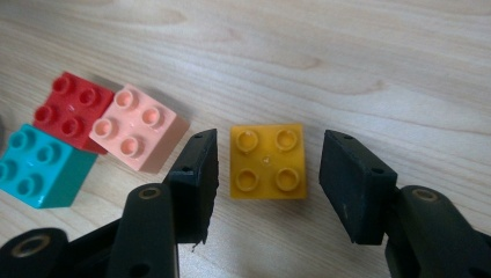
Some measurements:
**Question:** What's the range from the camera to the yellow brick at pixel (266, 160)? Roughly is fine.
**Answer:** 12 centimeters

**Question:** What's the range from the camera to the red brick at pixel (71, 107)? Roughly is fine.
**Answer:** 12 centimeters

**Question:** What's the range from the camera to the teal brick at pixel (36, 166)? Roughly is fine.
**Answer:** 12 centimeters

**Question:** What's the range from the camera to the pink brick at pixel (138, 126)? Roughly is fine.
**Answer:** 12 centimeters

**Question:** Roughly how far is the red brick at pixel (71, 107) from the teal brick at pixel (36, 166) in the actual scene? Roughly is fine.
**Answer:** 3 centimeters

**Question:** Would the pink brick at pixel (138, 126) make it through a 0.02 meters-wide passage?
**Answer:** No

